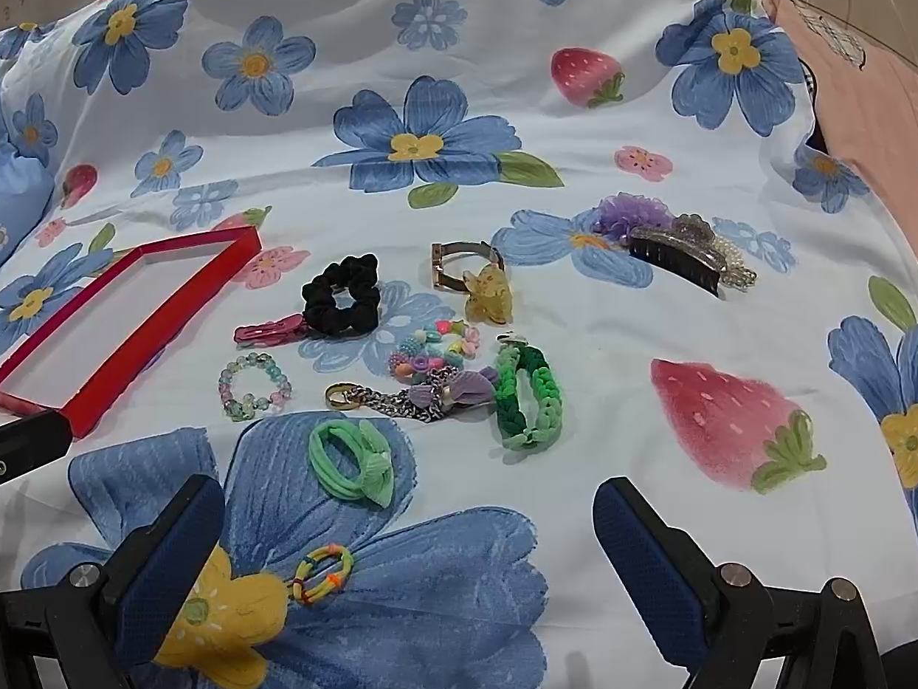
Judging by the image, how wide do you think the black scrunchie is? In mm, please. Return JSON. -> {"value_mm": 56}
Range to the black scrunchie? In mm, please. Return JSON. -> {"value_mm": 351}
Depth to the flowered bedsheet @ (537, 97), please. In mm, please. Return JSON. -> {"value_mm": 578}
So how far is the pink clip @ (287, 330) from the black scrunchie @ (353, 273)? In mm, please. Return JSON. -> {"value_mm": 69}
